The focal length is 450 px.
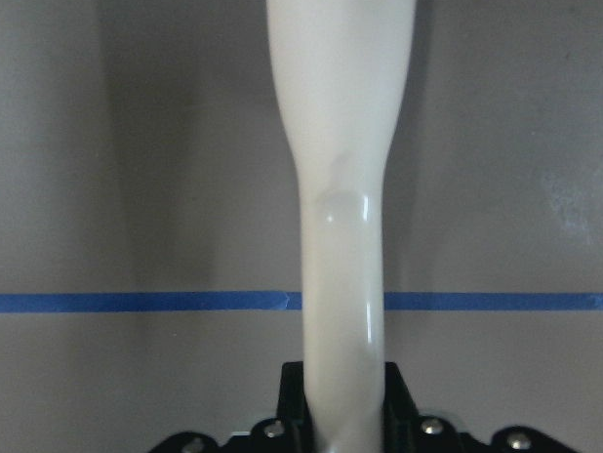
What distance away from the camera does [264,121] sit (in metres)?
0.182

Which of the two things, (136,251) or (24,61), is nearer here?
(24,61)

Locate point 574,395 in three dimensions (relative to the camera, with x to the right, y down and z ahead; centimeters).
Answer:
(14.7, 9.2, 24.2)

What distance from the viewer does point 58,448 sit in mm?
238

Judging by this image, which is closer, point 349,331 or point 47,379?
point 349,331

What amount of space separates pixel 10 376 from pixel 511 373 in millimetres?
252

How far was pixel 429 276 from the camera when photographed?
21.1 centimetres

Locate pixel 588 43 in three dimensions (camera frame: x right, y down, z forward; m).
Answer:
(0.113, -0.072, 0.177)

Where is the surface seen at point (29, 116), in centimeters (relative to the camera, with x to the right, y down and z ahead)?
(-10.6, -4.3, 17.7)

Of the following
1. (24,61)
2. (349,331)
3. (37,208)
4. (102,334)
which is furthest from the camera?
(102,334)

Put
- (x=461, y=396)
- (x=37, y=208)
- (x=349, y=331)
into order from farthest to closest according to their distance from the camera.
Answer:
1. (x=461, y=396)
2. (x=37, y=208)
3. (x=349, y=331)

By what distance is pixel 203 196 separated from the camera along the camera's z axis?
0.192 metres

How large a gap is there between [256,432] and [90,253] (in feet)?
0.410

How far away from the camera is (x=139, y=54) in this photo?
17.1 cm

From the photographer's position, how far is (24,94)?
0.570 ft

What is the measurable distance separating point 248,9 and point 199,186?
71mm

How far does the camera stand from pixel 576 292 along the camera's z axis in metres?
0.218

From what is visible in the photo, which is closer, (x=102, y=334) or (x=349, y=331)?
(x=349, y=331)

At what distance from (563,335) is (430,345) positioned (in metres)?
0.068

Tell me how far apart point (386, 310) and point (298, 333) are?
0.044m

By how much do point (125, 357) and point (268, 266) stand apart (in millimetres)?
85

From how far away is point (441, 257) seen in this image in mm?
207

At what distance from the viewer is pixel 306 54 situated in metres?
0.110
